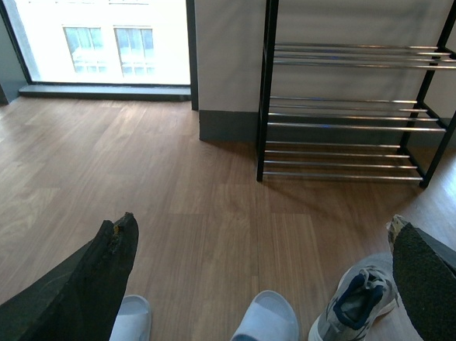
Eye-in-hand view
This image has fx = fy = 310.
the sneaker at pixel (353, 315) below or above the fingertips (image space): below
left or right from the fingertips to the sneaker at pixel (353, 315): right
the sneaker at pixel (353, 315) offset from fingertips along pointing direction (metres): 0.20
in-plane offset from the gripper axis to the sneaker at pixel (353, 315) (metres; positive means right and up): 0.17, -0.35
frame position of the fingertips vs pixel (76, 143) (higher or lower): lower
